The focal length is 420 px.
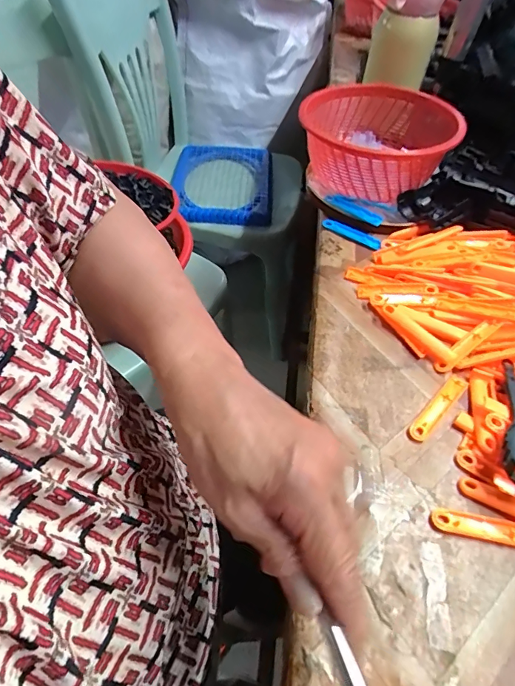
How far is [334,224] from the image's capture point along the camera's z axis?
480 mm

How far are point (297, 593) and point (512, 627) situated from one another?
0.147 meters

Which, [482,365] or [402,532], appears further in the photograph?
[482,365]

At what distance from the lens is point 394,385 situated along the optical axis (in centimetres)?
35.2

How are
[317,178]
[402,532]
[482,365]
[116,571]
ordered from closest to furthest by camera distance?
[116,571]
[402,532]
[482,365]
[317,178]

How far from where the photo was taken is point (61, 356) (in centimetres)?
21.5

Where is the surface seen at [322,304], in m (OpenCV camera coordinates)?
(0.063, -0.037, 0.403)

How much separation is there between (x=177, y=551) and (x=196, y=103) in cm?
116.4

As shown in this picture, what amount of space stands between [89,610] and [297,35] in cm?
122.1

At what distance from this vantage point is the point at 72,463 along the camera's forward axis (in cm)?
21.0

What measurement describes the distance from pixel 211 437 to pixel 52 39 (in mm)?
788

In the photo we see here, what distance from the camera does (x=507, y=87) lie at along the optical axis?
0.509 meters

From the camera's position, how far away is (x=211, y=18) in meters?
1.007

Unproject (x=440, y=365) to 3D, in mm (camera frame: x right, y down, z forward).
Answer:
(158, 19, 363)

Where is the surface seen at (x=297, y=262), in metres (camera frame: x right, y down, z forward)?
(0.099, -0.200, 1.049)

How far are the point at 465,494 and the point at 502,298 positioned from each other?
191 millimetres

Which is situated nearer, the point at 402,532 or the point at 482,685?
the point at 482,685

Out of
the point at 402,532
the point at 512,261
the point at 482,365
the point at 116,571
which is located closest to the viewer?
the point at 116,571

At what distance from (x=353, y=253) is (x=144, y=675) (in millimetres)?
396

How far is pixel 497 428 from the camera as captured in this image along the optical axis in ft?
1.020

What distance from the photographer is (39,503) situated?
0.189 meters

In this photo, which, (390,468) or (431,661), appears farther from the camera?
(390,468)

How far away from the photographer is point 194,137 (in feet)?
3.840
